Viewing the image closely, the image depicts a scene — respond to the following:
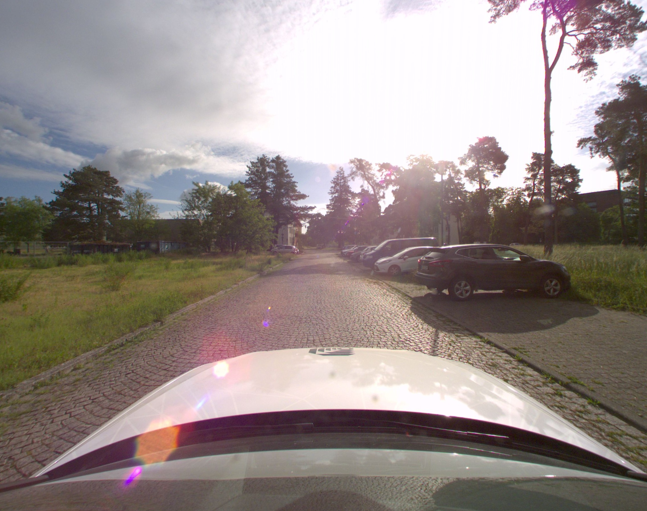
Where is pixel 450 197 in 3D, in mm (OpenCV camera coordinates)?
(34207, -15413, 72371)

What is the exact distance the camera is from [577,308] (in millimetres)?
6382

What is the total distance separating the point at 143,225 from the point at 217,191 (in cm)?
3653

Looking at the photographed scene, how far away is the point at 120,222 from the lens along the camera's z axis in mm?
56591

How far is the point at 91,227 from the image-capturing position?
54.5 meters

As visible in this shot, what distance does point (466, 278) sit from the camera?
7621 mm

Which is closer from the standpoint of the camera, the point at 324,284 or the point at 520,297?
the point at 520,297

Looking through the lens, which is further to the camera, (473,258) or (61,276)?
(61,276)

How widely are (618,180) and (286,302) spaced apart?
51969mm

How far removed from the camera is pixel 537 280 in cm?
772

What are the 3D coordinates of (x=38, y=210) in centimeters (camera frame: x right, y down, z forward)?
(-6249, -986, 6044)

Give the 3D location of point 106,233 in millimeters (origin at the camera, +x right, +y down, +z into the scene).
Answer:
(-48509, -5078, 61773)

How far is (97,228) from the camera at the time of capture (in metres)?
55.6

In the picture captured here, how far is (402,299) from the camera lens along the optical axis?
26.7 feet

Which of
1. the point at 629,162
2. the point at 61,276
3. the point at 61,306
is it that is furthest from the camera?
the point at 629,162

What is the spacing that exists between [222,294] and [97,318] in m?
3.77

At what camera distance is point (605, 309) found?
637 cm

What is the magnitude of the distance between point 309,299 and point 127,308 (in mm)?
4188

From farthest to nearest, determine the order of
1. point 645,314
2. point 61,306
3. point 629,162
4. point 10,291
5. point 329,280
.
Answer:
1. point 629,162
2. point 329,280
3. point 10,291
4. point 61,306
5. point 645,314

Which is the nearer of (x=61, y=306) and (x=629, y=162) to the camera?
(x=61, y=306)

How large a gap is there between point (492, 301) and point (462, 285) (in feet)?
2.81

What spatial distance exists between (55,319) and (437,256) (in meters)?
8.77

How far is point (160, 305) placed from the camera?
656 cm
